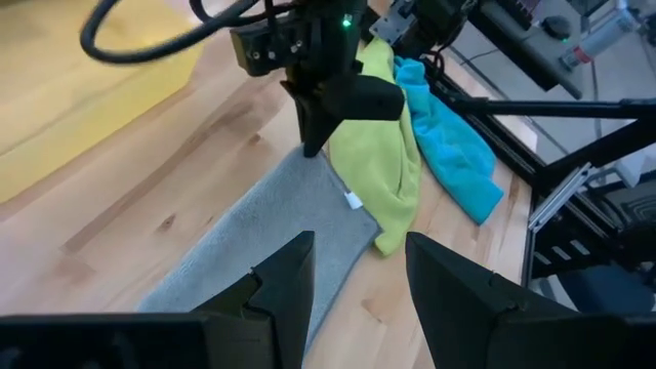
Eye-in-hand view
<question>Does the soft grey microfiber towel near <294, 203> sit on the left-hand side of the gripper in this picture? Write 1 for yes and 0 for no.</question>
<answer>1</answer>
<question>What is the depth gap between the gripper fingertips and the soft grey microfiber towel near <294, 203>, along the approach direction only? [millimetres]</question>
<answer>258</answer>
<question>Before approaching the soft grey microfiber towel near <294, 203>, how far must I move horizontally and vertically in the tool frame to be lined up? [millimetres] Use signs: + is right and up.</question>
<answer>-53, -93</answer>
